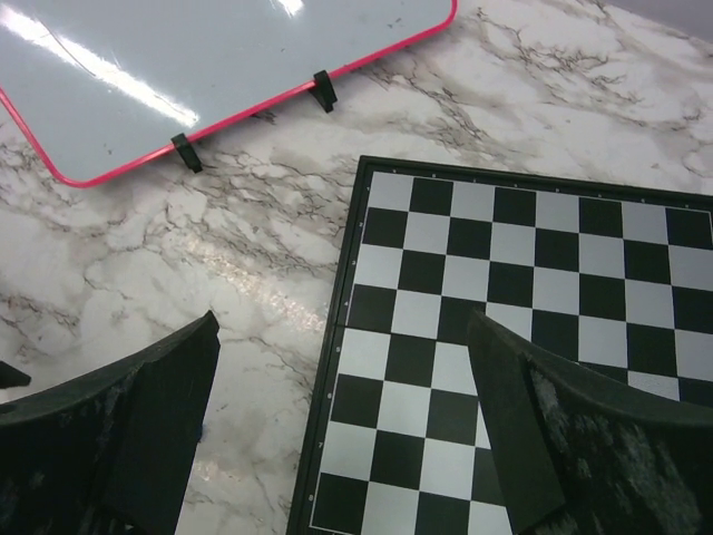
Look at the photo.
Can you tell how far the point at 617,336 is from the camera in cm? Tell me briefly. Looks like 33.1 cm.
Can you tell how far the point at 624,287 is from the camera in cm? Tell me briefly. Looks like 34.3 cm.
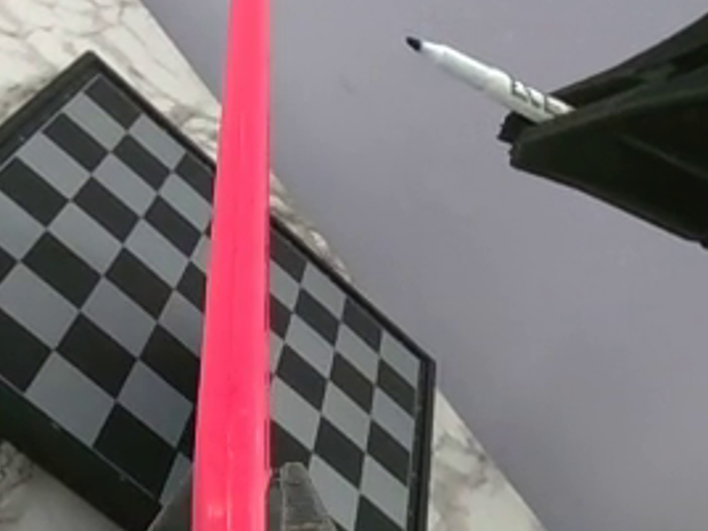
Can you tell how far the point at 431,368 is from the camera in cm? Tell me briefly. Looks like 72.7 cm.
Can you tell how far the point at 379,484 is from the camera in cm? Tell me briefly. Looks like 57.5 cm.
